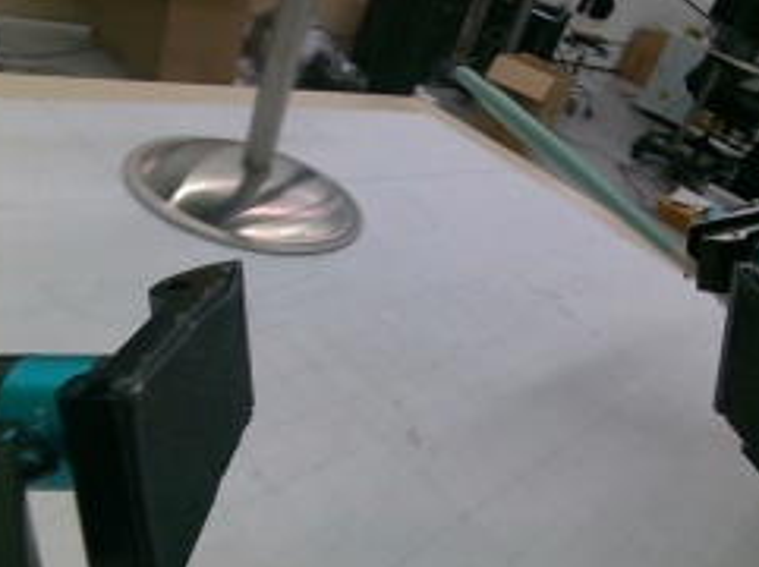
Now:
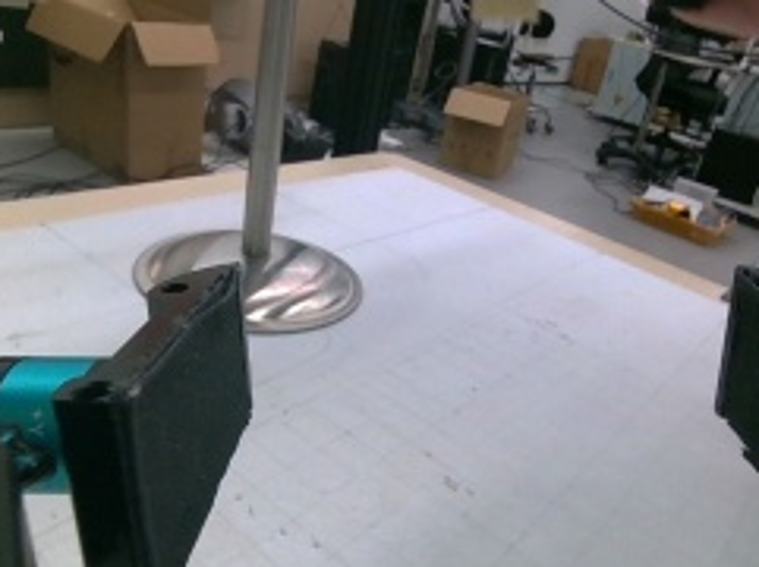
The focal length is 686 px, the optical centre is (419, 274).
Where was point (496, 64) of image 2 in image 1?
[546, 38]
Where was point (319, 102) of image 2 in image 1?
[361, 46]
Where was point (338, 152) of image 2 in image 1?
[368, 92]
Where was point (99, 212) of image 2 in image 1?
[102, 99]
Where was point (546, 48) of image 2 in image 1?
[601, 31]
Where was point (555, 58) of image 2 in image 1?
[609, 42]
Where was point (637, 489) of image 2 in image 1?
[613, 479]
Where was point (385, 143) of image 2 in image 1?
[420, 96]
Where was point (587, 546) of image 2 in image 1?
[548, 528]
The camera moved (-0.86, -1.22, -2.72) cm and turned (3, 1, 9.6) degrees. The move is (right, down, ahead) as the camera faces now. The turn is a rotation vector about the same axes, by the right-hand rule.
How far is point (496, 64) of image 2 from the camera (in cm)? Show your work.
In image 1: (546, 38)
Lens distortion: small
With the camera's turn undone = (546, 38) rotated by (-3, -1, -9.6) degrees = (494, 61)
Shift in y = 61 - 64 = -3 px, too small to triangulate
Depth: about 372.3 cm
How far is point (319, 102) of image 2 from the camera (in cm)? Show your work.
In image 1: (361, 46)
Lens distortion: small
With the camera's turn undone = (361, 46) rotated by (-3, -1, -9.6) degrees = (316, 98)
Shift in y = 98 - 102 = -4 px, too small to triangulate
Depth: about 335.6 cm
